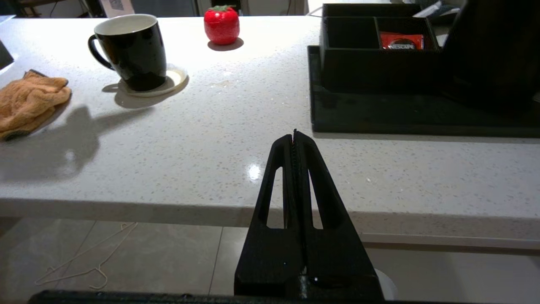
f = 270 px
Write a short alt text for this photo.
Black gripper facing a pale speckled countertop with assorted items

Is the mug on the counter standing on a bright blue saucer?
No, the saucer is white.

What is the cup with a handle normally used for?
Drinking hot drinks such as coffee or tea

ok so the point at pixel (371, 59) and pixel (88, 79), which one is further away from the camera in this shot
Pixel (88, 79) lies farther out.

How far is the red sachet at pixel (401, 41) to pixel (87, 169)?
Roughly 45.9 centimeters in a straight line.

